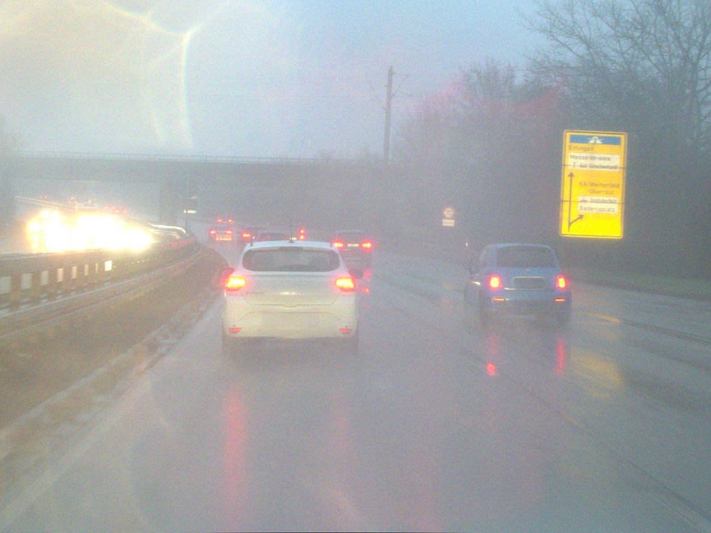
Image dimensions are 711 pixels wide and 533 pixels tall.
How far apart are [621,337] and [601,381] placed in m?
1.91

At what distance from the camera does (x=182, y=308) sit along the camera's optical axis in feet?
58.9

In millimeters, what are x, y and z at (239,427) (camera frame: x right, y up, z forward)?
(-1348, -1869, 17716)

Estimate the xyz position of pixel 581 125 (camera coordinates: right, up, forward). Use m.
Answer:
(8.92, 5.52, 60.38)

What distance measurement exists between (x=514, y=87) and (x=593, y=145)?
386cm

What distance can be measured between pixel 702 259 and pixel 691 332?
114 inches

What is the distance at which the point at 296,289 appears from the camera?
17.9 m

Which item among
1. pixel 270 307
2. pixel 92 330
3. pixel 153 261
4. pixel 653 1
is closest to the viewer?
pixel 270 307

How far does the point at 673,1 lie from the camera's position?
59.3 m

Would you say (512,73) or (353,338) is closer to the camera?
(353,338)

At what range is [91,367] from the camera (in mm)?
16638

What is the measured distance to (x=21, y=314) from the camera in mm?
17343

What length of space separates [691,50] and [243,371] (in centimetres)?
4501

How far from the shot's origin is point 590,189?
6043 centimetres

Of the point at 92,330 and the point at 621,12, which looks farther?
the point at 621,12

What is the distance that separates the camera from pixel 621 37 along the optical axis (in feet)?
196

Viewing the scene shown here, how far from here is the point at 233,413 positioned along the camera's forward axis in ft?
58.0

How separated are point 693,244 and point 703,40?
25.8 ft

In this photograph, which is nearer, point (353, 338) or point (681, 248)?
point (353, 338)

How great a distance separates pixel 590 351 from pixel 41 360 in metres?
45.1

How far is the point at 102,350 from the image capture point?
18.4m

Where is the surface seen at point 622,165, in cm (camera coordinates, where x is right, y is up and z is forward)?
(1056, 398, 6041)

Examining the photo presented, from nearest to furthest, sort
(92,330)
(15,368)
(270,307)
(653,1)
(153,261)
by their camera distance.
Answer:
(15,368), (270,307), (92,330), (153,261), (653,1)
